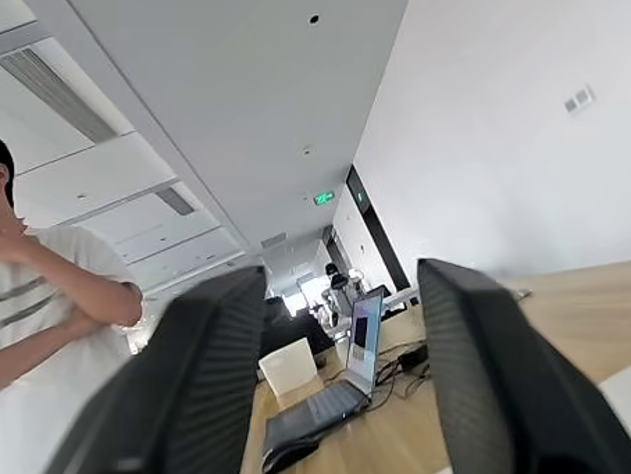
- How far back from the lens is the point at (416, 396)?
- 75.1 cm
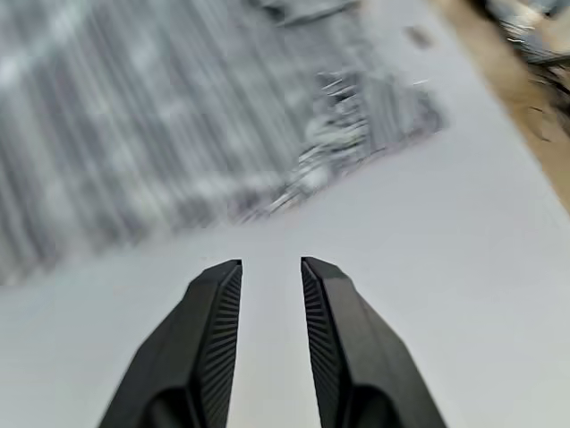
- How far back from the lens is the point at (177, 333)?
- 6.1 cm
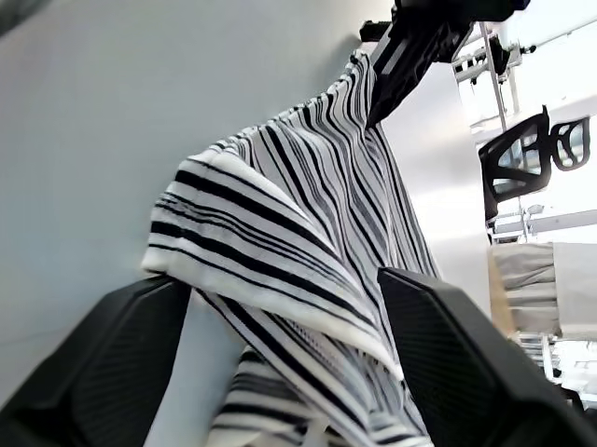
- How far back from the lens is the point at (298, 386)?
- 11.3 cm
